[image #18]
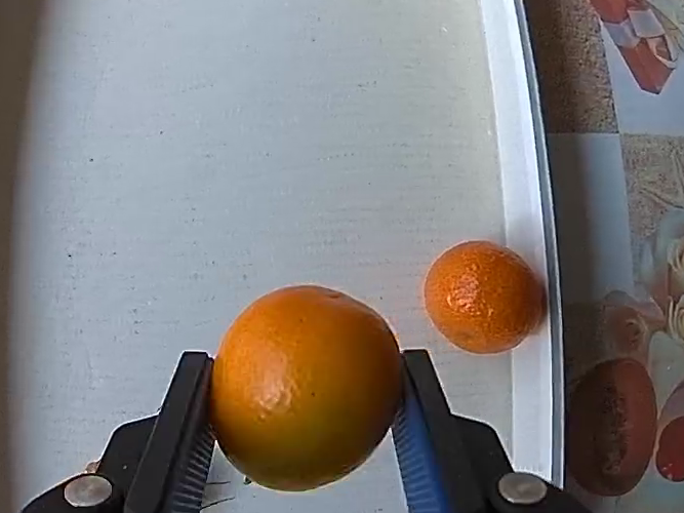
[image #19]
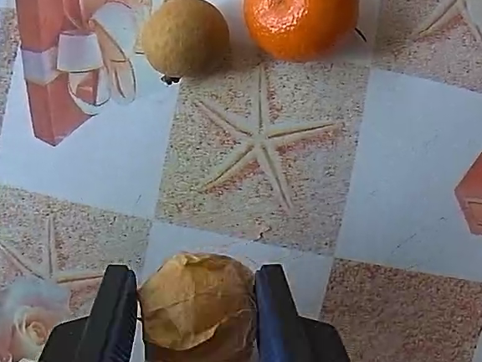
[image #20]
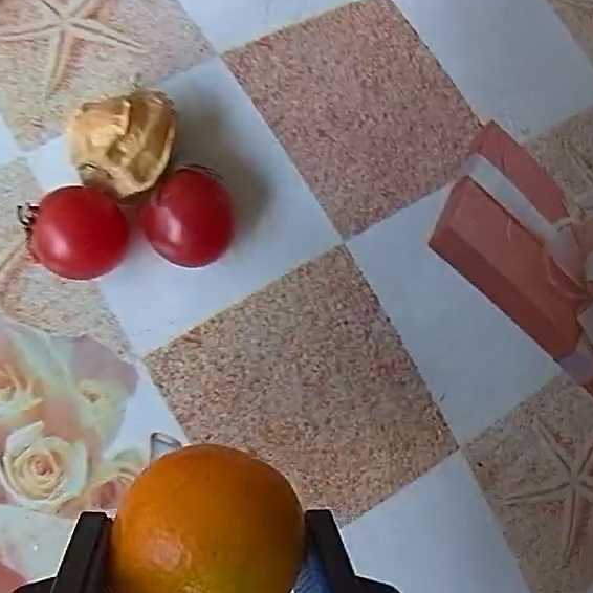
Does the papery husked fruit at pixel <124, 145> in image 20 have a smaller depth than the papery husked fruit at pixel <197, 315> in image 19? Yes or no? No.
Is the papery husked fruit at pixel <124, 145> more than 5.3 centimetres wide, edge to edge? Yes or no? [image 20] No.
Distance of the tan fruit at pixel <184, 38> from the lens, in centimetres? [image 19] 15.4 centimetres.
